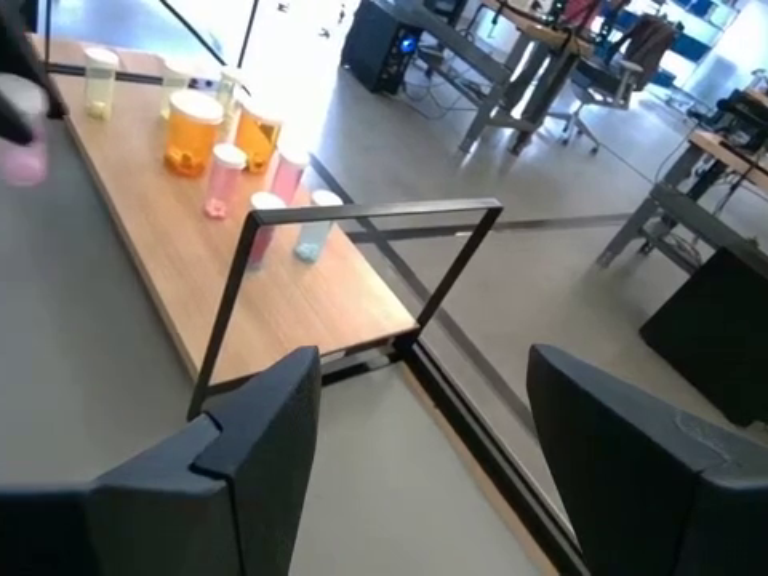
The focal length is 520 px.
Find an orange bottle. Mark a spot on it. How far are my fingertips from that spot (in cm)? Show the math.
Where the fingertips would meet: at (438, 374), depth ~ 10.9 cm
Orange bottle: at (196, 111), depth ~ 44.3 cm
Forward = object depth - fingertip depth = 44.3 - 10.9 = 33.4 cm
Right of the fingertips ~ -17.4 cm
Down from the fingertips ~ -16.7 cm
Total distance = sqrt(forward**2 + right**2 + down**2) = sqrt(33.4**2 + (-17.4)**2 + (-16.7)**2) = 41.2 cm
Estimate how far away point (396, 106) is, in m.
3.497
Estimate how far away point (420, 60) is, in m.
3.614
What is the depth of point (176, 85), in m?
0.524
